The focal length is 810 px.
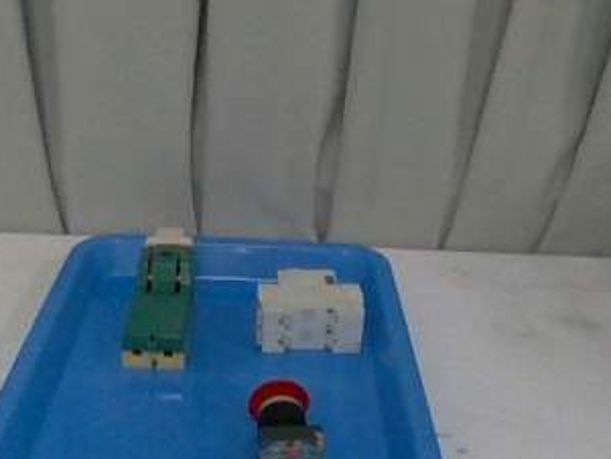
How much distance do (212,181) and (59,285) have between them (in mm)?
170

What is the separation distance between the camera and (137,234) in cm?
67.3

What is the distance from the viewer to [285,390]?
49.2 cm

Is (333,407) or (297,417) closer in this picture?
(297,417)

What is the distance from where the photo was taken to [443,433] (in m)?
0.523

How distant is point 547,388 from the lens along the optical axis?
0.577 meters

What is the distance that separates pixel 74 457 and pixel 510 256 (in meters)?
0.459

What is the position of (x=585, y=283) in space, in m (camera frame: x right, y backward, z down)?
(0.245, -0.730, 0.049)

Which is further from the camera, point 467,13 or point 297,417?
point 467,13

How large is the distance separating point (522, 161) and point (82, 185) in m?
0.372

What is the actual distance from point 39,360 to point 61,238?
245 mm

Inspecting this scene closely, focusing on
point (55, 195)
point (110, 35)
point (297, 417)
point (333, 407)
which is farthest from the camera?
point (55, 195)

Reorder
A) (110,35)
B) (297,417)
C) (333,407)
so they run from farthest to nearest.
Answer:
(110,35) > (333,407) > (297,417)

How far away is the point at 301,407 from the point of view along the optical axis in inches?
19.40

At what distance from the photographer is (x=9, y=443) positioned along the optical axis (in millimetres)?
439

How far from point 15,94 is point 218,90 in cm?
16.2

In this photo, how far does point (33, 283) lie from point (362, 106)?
0.305m

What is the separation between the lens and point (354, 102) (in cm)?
66.3

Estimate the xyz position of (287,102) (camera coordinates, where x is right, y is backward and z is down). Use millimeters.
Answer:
(-16, -666, -100)

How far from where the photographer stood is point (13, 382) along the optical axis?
1.557 ft

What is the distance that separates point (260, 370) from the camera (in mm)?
570

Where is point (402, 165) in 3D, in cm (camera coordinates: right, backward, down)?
(8.1, -69.8, -5.2)

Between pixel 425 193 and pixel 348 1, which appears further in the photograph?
pixel 425 193
